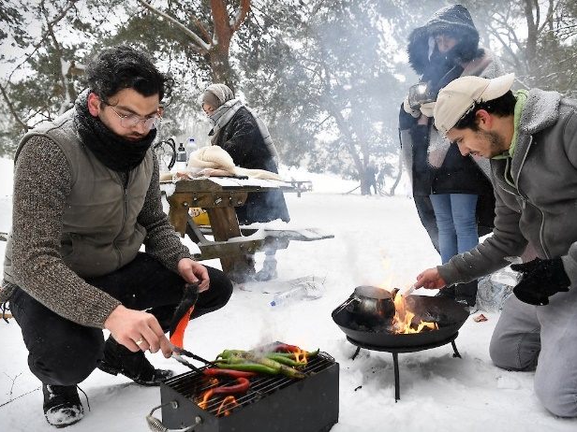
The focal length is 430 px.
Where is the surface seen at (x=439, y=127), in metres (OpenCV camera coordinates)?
(0.83, -0.49, 2.36)

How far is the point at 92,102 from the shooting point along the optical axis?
2140 mm

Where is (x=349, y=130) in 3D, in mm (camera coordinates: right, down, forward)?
(3132, -4372, 21860)

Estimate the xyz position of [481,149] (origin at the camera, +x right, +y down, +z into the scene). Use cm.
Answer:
(107, -37, 235)

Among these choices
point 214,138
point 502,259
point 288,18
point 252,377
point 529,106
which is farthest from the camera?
point 288,18

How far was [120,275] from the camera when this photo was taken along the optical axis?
8.04ft

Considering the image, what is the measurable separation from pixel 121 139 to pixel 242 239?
99.4 inches

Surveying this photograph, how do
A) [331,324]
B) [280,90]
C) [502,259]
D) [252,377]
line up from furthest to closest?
[280,90] → [331,324] → [502,259] → [252,377]

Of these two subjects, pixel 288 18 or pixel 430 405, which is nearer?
pixel 430 405

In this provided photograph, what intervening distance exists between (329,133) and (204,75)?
11.6 metres

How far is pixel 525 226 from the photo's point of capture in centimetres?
251

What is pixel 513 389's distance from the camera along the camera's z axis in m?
2.45

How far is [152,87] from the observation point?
6.88 ft

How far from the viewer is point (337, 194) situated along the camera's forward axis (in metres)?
21.1

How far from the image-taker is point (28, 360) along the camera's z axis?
201cm

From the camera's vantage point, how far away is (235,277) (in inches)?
192

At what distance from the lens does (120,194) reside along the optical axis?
2333 mm

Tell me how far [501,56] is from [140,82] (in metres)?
19.8

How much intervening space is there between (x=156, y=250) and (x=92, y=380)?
0.91 m

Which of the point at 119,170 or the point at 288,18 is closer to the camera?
the point at 119,170

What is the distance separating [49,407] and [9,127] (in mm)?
17474

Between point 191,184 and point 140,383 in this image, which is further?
point 191,184

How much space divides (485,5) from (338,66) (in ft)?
24.9
